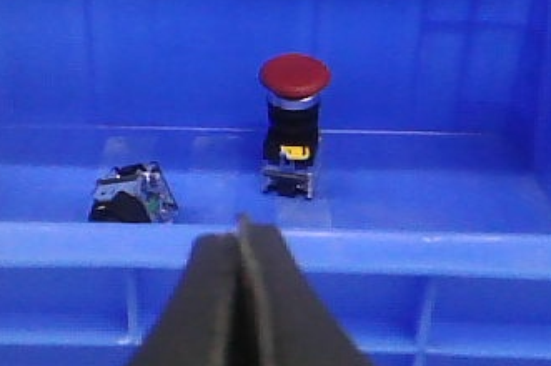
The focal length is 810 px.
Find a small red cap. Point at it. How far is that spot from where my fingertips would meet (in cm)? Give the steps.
Where the fingertips would meet: pixel (239, 290), depth: about 11.7 cm
Small red cap: pixel (292, 77), depth: about 42.3 cm
Forward = object depth - fingertip depth = 42.3 - 11.7 = 30.6 cm
Right of the fingertips: about 2.9 cm
Down from the fingertips: about -2.8 cm
Distance = sqrt(forward^2 + right^2 + down^2) = sqrt(30.6^2 + 2.9^2 + (-2.8)^2) = 30.9 cm
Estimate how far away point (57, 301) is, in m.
0.19
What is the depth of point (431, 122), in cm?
49.8
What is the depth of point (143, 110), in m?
0.50
